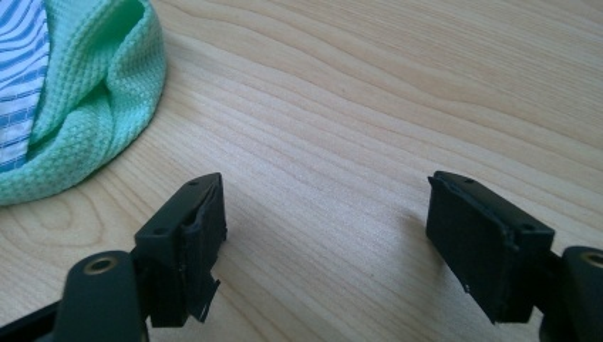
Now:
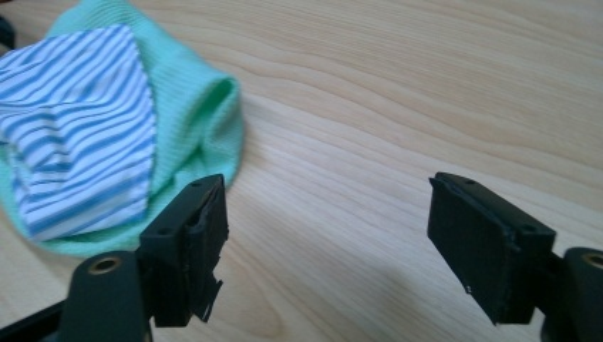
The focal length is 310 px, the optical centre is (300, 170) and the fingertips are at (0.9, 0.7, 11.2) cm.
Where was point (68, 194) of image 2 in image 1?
out of view
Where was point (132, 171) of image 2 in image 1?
[9, 107]
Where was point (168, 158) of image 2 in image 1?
[58, 94]
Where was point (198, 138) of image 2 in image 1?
[99, 72]
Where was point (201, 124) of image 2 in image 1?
[103, 55]
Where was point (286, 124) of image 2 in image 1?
[218, 69]
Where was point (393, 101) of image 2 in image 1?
[343, 52]
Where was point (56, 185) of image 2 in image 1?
out of view
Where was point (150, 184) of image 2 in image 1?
[32, 124]
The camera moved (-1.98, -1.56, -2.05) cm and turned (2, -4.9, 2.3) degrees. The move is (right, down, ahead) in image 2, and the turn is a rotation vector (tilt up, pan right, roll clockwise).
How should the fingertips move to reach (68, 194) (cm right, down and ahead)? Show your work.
Match in image 1: out of view, so can't triangulate
Estimated depth ≈ 13.5 cm
Right of the camera = (x - centre x) * depth / focal length = (68 - 300) * 13.5 / 310 = -10.1 cm
Down from the camera = (y - centre y) * depth / focal length = (194 - 170) * 13.5 / 310 = 1.0 cm
Offset = (right, down, depth) - fingertips = (-10.1, 1.0, 13.5) - (0.9, 0.7, 11.2) = (-11.0, 0.3, 2.3) cm
Between the fingers? no
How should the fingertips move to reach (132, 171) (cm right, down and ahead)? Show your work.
Match in image 1: (9, 107)
Lens distortion: small
With the camera's turn undone = (9, 107) rotated by (-2, 4.9, -2.3) degrees = (55, 133)
Parallax in x = 55 - 132 = -77 px
Pixels from centre = 55 - 300 = -245 px
Depth = (focal length * move right - pixels from centre * move ahead) / parallax = (310 * (-1.98) - (-245) * (-2.05)) / (-77) = (-613.8 - 502.25) / (-77) = -1116.05 / (-77) = 14.5 cm
Right of the camera = (x - centre x) * depth / focal length = (132 - 300) * 14.5 / 310 = -7.9 cm
Down from the camera = (y - centre y) * depth / focal length = (171 - 170) * 14.5 / 310 = 0.0 cm
Offset = (right, down, depth) - fingertips = (-7.9, 0.0, 14.5) - (0.9, 0.7, 11.2) = (-8.8, -0.7, 3.3) cm
Between the fingers? no
